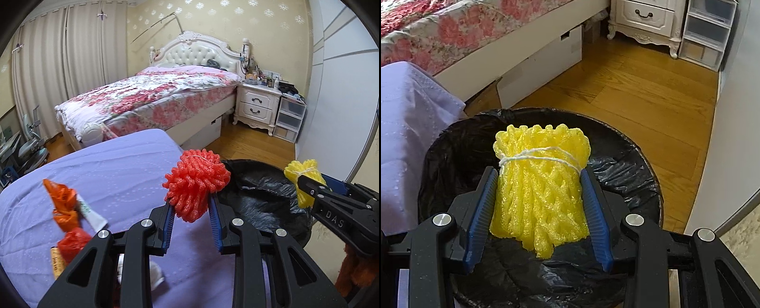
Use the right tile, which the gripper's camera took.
Is the spot at pixel (582, 111) farther from the camera than the black-lined trash bin seen at (634, 175), or is it the other way around?

The spot at pixel (582, 111) is further away.

For this photo, is the spot at pixel (596, 42) or the spot at pixel (486, 91) closer to the camera?

The spot at pixel (486, 91) sits closer.

Pick the farther one: the spot at pixel (406, 251) or the spot at pixel (541, 2).

Looks like the spot at pixel (541, 2).

Tell me the distance between the camera and the spot at pixel (653, 104).

Looks like 1.20 m.

What is the true 3D distance from the spot at pixel (653, 104) to the black-lined trash bin seen at (634, 175)?

Around 1.02 m.

Determine whether the spot at pixel (566, 4) is located at a distance greater than 0.6 m from the camera. Yes or no?

Yes

Determine the distance from the spot at pixel (582, 111) to the spot at pixel (541, 2).

About 0.55 m apart.

